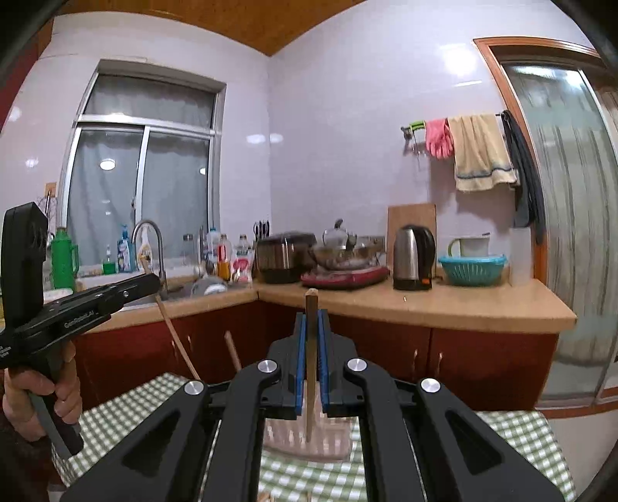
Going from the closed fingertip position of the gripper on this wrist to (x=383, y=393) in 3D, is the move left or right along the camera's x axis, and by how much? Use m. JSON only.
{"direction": "right", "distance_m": 0.022}

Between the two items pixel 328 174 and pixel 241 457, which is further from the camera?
pixel 328 174

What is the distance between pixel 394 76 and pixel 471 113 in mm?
510

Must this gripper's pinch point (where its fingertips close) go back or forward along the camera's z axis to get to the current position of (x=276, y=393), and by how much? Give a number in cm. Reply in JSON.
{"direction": "back", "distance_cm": 6.0}

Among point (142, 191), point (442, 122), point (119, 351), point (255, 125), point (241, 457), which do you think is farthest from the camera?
point (255, 125)

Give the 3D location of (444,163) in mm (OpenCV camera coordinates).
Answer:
(638, -465, 935)

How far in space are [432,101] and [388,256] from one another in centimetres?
87.5

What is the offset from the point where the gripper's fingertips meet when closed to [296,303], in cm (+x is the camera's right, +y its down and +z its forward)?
(-5.1, 11.6, 71.5)

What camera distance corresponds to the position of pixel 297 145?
1.552 meters

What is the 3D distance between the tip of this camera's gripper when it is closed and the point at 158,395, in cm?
61.7

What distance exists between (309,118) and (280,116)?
348 millimetres

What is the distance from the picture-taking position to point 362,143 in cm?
122.0

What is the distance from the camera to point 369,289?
86.9cm

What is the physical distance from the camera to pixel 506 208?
0.759m

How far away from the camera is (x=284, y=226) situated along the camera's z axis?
1696 millimetres

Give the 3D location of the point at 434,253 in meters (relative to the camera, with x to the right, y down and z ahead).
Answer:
(0.397, -0.024, 0.691)

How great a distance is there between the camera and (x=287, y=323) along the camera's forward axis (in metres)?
0.904

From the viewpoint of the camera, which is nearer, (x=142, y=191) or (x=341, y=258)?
(x=341, y=258)

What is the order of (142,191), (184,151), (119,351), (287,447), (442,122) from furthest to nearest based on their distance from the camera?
1. (184,151)
2. (142,191)
3. (442,122)
4. (119,351)
5. (287,447)

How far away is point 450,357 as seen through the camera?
503 mm

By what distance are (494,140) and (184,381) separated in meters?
1.444

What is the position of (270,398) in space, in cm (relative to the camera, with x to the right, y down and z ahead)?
(-1.3, 4.5, 6.7)

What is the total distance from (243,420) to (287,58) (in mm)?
2408

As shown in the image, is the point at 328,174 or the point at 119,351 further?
the point at 328,174

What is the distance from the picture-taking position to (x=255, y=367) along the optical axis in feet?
0.253

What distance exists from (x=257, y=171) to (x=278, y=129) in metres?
0.396

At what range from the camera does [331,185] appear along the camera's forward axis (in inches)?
54.98
